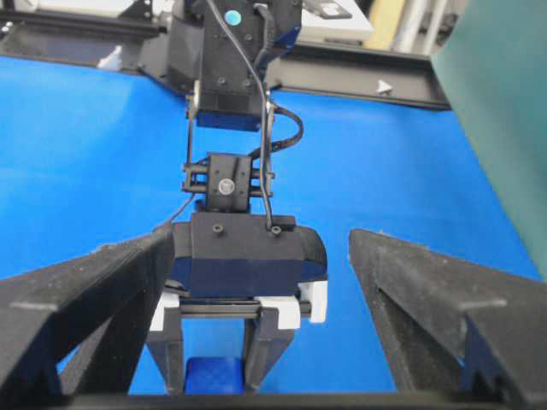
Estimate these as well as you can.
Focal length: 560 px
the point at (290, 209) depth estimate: 61 cm
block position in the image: (214, 371)
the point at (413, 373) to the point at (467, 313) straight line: 4 cm
